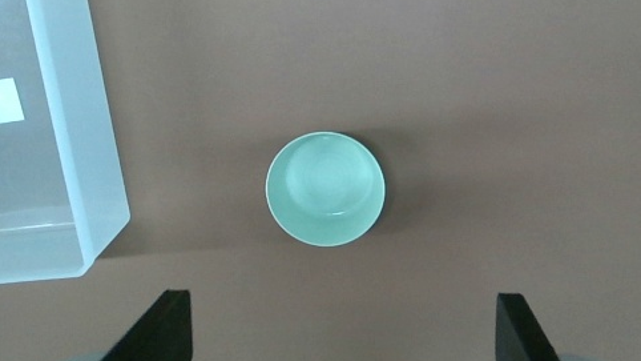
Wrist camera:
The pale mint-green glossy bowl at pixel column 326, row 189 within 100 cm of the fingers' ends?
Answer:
yes
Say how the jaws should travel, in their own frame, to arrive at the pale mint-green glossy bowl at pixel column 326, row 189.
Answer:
4.8 cm to the left, 6.5 cm down and 39.7 cm forward
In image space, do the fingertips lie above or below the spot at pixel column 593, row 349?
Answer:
above
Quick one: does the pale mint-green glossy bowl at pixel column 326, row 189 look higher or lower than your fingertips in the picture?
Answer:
higher
